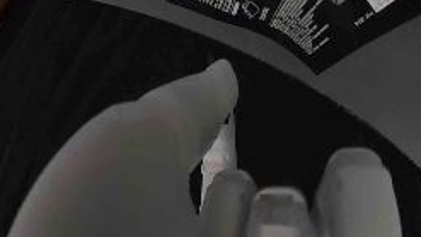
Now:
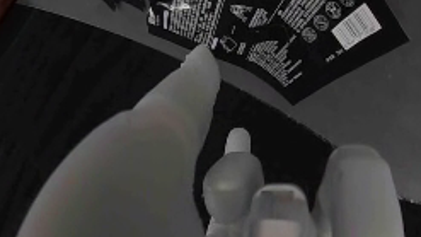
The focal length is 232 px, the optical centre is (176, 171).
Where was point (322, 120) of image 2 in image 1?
[349, 89]
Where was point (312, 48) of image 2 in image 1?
[341, 11]
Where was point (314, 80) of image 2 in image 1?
[341, 47]
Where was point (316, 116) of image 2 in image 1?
[341, 86]
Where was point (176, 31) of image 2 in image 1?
out of view
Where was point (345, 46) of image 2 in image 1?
[375, 9]
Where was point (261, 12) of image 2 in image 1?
out of view
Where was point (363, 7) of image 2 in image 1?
out of view
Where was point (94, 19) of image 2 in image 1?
out of view
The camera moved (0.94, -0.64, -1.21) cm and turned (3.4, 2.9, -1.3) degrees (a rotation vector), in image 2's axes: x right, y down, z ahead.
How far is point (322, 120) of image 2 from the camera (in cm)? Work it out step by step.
Same point in image 1: (349, 89)
Lens distortion: too large to triangulate
Depth ≈ 20.2 cm
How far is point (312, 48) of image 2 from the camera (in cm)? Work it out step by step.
Same point in image 1: (341, 11)
Lens distortion: too large to triangulate
Depth ≈ 14.9 cm
